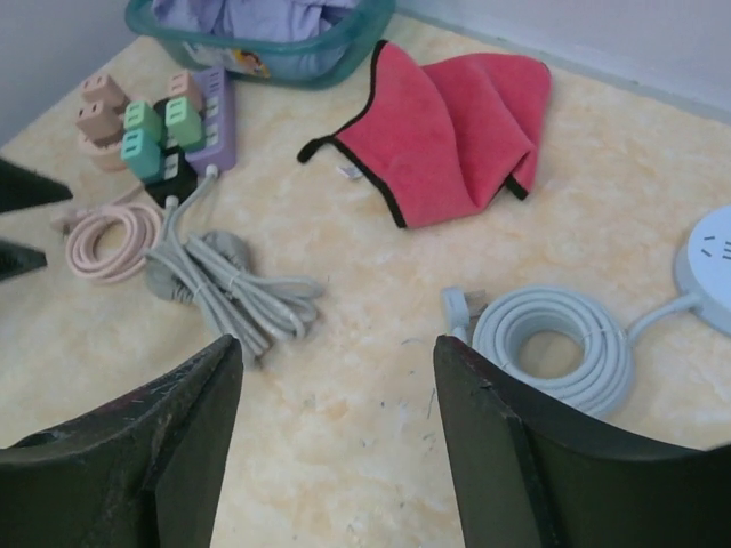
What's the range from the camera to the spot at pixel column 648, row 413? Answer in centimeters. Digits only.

35.5

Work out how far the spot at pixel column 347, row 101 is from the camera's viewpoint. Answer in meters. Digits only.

0.589

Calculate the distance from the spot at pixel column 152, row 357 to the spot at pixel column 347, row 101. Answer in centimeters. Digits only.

36.1

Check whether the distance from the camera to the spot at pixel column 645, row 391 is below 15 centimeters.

Nope

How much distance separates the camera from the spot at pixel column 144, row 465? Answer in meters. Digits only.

0.076

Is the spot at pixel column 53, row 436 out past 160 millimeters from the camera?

Nope

